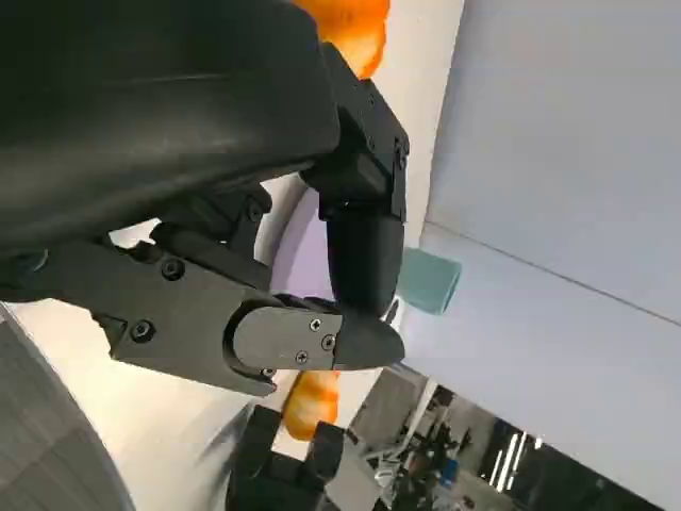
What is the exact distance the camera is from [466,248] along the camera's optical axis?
0.681 metres

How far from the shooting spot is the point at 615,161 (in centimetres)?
49.6

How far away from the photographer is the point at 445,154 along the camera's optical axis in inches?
24.41

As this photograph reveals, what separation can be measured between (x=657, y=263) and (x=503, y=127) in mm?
262

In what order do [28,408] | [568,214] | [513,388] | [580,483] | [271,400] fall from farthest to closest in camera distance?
[580,483] > [28,408] > [513,388] > [568,214] > [271,400]

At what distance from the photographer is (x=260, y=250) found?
11.99 inches

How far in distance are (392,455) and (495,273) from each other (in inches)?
64.78

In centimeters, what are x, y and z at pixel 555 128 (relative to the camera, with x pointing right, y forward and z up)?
(26.0, 51.5, 16.0)

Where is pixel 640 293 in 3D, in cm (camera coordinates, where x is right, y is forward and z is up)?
(39.7, 56.0, -4.9)

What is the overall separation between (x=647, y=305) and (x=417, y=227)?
33.7cm

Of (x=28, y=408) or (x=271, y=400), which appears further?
(x=28, y=408)

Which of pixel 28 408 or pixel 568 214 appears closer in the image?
pixel 568 214

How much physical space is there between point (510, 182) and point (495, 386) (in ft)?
1.322

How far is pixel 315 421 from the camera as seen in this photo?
0.434 metres

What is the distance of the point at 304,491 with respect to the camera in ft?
1.148

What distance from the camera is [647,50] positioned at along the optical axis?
427 mm

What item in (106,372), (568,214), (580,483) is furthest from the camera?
(580,483)

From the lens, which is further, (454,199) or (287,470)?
(454,199)

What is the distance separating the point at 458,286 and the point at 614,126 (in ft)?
1.121

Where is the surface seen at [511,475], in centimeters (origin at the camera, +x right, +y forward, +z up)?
(157.8, 397.2, -209.6)

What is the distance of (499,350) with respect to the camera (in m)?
0.740

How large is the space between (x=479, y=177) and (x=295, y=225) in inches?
15.64

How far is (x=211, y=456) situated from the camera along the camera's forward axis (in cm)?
35.9
